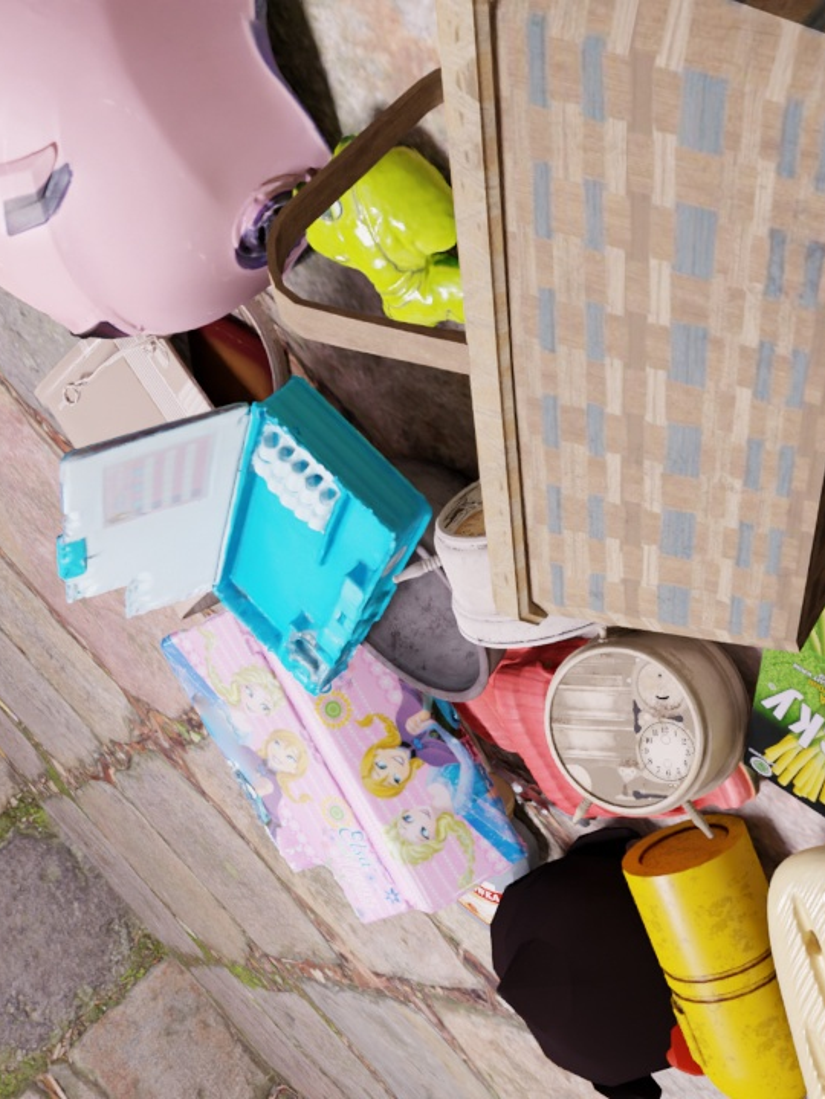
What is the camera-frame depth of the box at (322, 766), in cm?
86.7
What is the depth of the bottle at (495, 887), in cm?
98.2
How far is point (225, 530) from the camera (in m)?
0.667
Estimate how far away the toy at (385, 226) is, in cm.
60.2
